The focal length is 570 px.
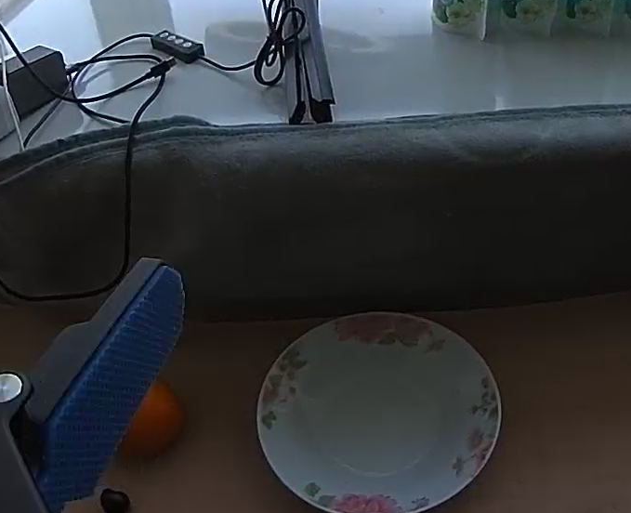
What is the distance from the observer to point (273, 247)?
421mm

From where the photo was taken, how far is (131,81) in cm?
48.3

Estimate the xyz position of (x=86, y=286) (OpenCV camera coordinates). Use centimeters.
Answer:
(-20.8, 3.7, 49.7)

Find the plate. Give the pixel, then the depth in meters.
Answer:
(380, 416), 0.440 meters

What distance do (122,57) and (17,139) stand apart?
5.69 inches

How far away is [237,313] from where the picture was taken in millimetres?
492

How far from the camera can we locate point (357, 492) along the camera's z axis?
1.287 ft

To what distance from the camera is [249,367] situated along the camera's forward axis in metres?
0.492

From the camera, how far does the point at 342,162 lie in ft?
1.237

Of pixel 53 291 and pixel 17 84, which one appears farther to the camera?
pixel 53 291

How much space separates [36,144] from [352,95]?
26.4cm

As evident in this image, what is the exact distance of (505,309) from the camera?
48.9cm

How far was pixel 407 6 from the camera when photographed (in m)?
0.533

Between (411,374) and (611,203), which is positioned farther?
(411,374)

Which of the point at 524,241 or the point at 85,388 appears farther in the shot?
the point at 524,241

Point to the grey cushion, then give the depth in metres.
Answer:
[375, 207], 0.393 metres

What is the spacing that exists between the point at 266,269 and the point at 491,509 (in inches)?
9.65

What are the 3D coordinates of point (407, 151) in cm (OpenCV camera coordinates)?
(6.1, -6.9, 37.1)

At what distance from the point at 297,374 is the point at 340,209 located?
148 mm
